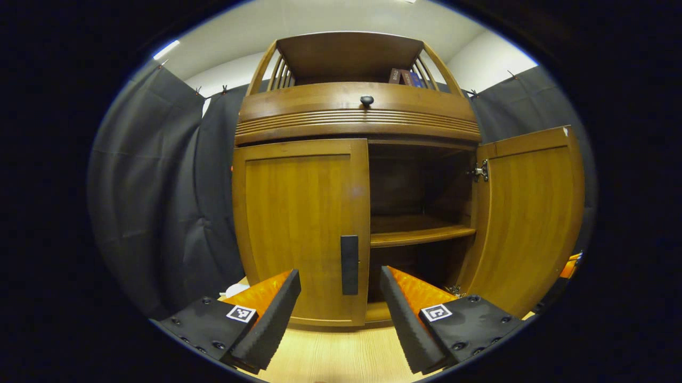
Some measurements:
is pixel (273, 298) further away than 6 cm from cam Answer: Yes
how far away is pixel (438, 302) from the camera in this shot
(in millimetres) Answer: 75 mm
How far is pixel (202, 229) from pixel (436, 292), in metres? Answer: 1.022 m
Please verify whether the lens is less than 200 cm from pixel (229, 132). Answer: Yes
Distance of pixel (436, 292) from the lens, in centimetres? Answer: 8.6 cm
